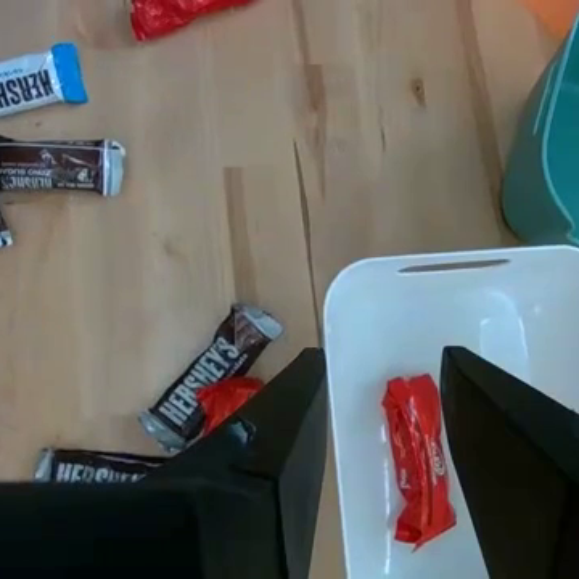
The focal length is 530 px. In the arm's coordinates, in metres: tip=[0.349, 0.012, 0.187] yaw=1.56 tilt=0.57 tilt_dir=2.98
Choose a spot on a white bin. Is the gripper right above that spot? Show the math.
White bin: pixel (517, 304)
Where the gripper would land: (333, 385)
Gap right in the picture ≈ 0.109 m
Gap up in the picture ≈ 0.048 m
Picture right, in the arm's axes = (cos(yaw), sin(yaw)) = (cos(1.56), sin(1.56)) = (0.011, 1.000)
Picture up, in the arm's axes = (-sin(yaw), cos(yaw)) = (-1.000, 0.011)
Move = gap right · picture right + gap up · picture up = 0.109 · (0.011, 1.000) + 0.048 · (-1.000, 0.011) = (-0.047, 0.110) m
Goal = tip + move = (0.349, 0.012) + (-0.047, 0.110) = (0.302, 0.122) m
Distance to move = √((-0.047)² + 0.110²) = 0.120 m
Lined up (within 0.02 m)? 0.120 ≥ 0.02, so no
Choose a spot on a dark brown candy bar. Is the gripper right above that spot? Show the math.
Dark brown candy bar: pixel (248, 330)
Where the gripper would land: (333, 385)
Gap right in the picture ≈ -0.047 m
Gap up in the picture ≈ 0.029 m
Picture right, in the arm's axes = (cos(yaw), sin(yaw)) = (cos(1.56), sin(1.56)) = (0.011, 1.000)
Picture up, in the arm's axes = (-sin(yaw), cos(yaw)) = (-1.000, 0.011)
Move = gap right · picture right + gap up · picture up = -0.047 · (0.011, 1.000) + 0.029 · (-1.000, 0.011) = (-0.030, -0.047) m
Goal = tip + move = (0.349, 0.012) + (-0.030, -0.047) = (0.319, -0.035) m
Distance to move = √((-0.030)² + (-0.047)²) = 0.056 m
Lined up (within 0.02 m)? 0.056 ≥ 0.02, so no
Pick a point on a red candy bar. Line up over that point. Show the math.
Red candy bar: pixel (427, 520)
Where the gripper would land: (333, 385)
Gap right in the picture ≈ 0.049 m
Gap up in the picture ≈ -0.069 m
Picture right, in the arm's axes = (cos(yaw), sin(yaw)) = (cos(1.56), sin(1.56)) = (0.011, 1.000)
Picture up, in the arm's axes = (-sin(yaw), cos(yaw)) = (-1.000, 0.011)
Move = gap right · picture right + gap up · picture up = 0.049 · (0.011, 1.000) + (-0.069) · (-1.000, 0.011) = (0.070, 0.048) m
Goal = tip + move = (0.349, 0.012) + (0.070, 0.048) = (0.419, 0.060) m
Distance to move = √(0.070² + 0.048²) = 0.085 m
Lined up before the move (within 0.02 m)? 0.085 ≥ 0.02, so no
